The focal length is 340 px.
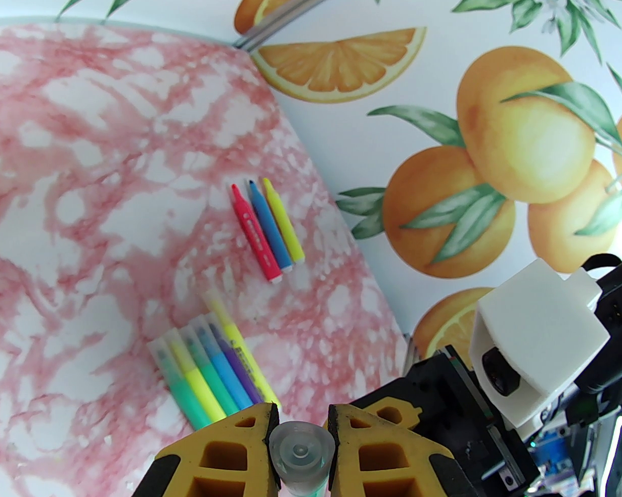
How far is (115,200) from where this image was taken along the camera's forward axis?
24.7 cm

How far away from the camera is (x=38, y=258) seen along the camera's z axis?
0.172 meters

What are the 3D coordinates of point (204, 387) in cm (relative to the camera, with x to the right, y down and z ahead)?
(-8.1, 10.7, 23.9)

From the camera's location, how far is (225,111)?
441mm

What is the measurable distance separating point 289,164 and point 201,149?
197 mm

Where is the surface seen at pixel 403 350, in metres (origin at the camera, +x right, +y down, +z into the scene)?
(0.194, 0.212, 0.674)

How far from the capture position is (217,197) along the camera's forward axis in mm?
362

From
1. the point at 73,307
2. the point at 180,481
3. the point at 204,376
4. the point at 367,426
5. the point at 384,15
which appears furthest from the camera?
the point at 384,15

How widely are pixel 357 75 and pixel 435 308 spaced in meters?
0.498

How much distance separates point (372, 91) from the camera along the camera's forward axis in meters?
0.581

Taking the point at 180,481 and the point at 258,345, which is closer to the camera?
the point at 180,481

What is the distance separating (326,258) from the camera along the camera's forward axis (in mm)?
524

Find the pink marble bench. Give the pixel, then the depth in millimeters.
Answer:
[87, 167], 229 millimeters

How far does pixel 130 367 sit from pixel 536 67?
2.397ft

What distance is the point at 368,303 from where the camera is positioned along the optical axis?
598 millimetres

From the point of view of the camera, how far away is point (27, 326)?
0.491ft

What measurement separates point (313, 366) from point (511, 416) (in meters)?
0.319

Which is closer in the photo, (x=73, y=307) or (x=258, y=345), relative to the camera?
(x=73, y=307)
